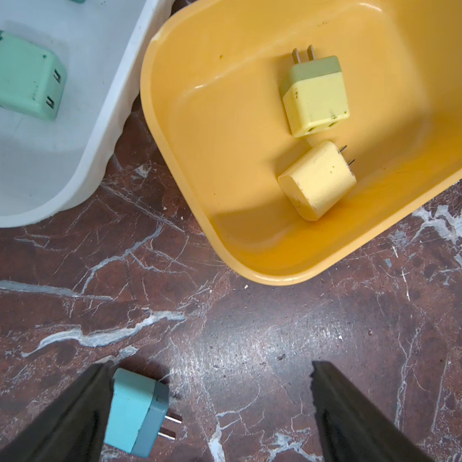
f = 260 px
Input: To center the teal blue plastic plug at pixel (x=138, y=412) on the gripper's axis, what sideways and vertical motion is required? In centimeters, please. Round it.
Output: To line the gripper up with the teal blue plastic plug at pixel (x=138, y=412) in its own frame, it should move 5 cm left and 10 cm down.
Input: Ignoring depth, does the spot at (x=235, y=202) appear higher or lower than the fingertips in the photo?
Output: In the photo, the spot at (x=235, y=202) appears higher than the fingertips.
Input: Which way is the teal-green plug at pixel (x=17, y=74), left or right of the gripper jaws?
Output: Looks like left.
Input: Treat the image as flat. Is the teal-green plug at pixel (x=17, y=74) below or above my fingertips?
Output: In the image, the teal-green plug at pixel (x=17, y=74) is above the fingertips.
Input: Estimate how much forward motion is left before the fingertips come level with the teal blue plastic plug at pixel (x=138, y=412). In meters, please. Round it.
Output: I'd say 0.05 m.
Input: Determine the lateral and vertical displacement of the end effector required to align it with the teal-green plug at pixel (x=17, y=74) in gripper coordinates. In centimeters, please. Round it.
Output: To center the teal-green plug at pixel (x=17, y=74) on the tool axis, the gripper moves 12 cm left and 10 cm up.
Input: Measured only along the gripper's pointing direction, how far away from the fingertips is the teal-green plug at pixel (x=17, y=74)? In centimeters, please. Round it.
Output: The teal-green plug at pixel (x=17, y=74) is 13 cm ahead.
